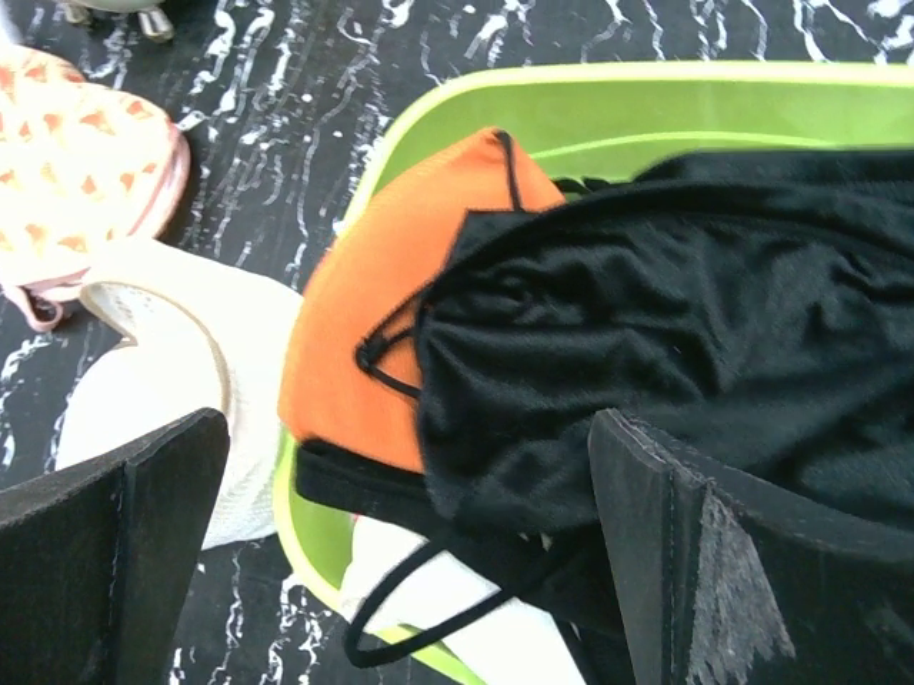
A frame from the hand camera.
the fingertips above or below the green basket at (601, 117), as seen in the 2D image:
Below.
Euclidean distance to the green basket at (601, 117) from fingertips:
22.8 cm.
